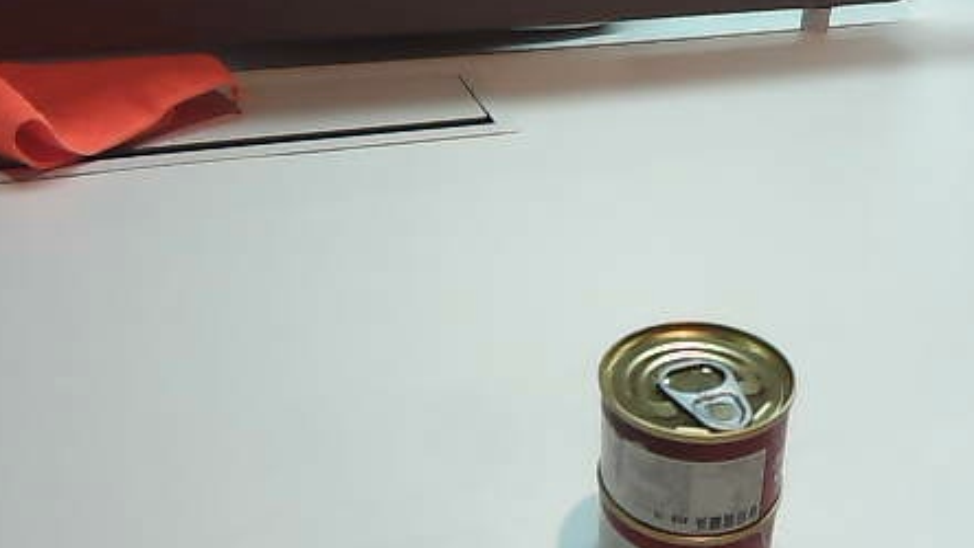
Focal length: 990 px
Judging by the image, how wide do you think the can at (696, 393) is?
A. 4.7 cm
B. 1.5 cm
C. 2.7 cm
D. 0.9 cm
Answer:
A
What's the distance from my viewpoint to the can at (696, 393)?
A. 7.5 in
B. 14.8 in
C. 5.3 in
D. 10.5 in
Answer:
D
